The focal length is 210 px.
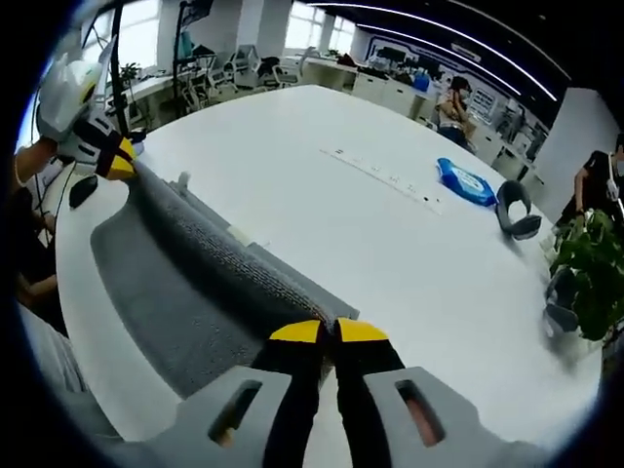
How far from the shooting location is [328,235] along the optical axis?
0.853 feet

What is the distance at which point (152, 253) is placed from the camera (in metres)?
0.180

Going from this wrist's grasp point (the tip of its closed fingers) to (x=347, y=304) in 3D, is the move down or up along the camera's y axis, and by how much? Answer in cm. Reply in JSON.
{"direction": "down", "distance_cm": 2.5}

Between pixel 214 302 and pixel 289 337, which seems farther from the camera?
pixel 214 302

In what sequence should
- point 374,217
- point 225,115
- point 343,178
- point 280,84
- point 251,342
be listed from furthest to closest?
1. point 280,84
2. point 225,115
3. point 343,178
4. point 374,217
5. point 251,342

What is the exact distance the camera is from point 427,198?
0.362 m

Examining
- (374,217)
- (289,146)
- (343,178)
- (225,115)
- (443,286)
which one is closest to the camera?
(443,286)

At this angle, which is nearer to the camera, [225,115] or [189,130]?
[189,130]

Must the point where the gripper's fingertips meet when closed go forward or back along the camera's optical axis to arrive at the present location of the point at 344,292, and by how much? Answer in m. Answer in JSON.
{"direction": "forward", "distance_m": 0.084}

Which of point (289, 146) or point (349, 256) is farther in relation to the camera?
point (289, 146)

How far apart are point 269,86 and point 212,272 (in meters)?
3.527

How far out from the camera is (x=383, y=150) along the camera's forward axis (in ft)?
1.503

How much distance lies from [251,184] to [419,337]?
1.007 ft

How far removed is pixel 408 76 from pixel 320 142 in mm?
3320

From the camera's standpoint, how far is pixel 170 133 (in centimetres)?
38.6

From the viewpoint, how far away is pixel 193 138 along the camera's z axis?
0.370 meters

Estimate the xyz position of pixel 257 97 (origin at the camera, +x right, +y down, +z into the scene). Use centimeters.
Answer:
(-24.1, -48.2, 62.5)

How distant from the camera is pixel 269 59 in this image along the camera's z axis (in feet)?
7.604

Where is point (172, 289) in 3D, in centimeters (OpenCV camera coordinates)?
(-15.8, 6.4, 16.6)

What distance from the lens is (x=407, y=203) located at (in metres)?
0.337

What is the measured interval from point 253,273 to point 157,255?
151 millimetres

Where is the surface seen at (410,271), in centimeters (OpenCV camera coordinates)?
(11.2, 5.6, 24.4)

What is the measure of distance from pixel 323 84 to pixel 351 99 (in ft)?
9.125

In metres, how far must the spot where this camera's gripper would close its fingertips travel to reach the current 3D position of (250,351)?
0.094

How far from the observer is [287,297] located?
12.6 centimetres

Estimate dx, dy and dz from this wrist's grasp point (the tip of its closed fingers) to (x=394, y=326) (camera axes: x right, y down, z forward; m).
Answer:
(0.065, 0.050, 0.066)

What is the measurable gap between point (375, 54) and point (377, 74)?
11.691ft
